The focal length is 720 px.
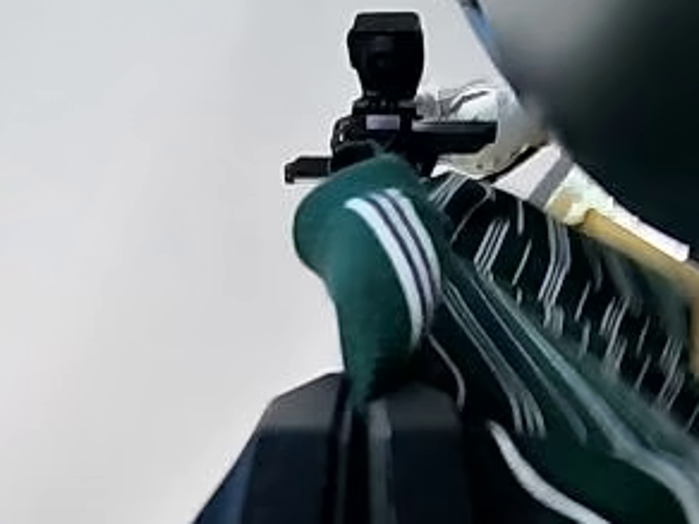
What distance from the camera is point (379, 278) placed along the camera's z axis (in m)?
0.100

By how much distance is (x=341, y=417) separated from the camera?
7.8 centimetres

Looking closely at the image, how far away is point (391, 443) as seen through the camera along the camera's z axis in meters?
0.073

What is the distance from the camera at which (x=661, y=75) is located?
0.357ft

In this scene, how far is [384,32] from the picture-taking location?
44.1 centimetres

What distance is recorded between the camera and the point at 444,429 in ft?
0.249
